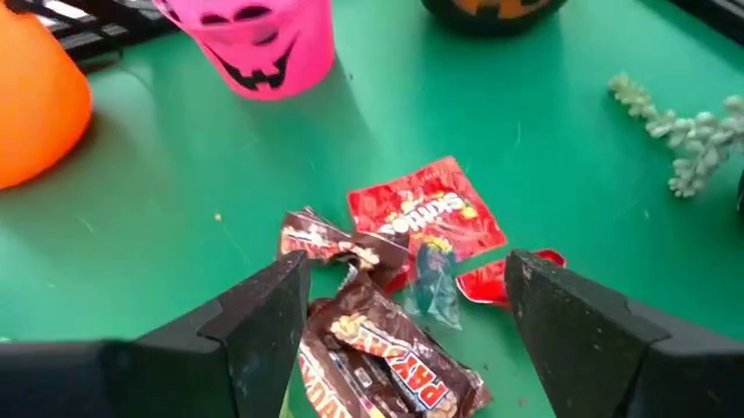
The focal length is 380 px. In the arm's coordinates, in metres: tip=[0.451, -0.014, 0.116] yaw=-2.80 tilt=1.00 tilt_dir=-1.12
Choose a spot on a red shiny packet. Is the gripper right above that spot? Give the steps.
Red shiny packet: at (424, 215)
Going straight down, the gripper lands at: (422, 353)
Error right in the image ≈ 0.008 m
Error up in the image ≈ 0.093 m
Image right, in the arm's axes = (cos(yaw), sin(yaw)) = (cos(-2.80), sin(-2.80)) = (-0.942, -0.335)
Image up, in the arm's axes = (-sin(yaw), cos(yaw)) = (0.335, -0.942)
Move = error right * image right + error up * image up = 0.008 * (-0.942, -0.335) + 0.093 * (0.335, -0.942) = (0.024, -0.090) m
Target = tip + move = (0.451, -0.014) + (0.024, -0.090) = (0.475, -0.104) m
Length of the move = sqrt(0.024^2 + (-0.090)^2) = 0.093 m
Lined up (within 0.02 m)? 0.093 >= 0.02, so no
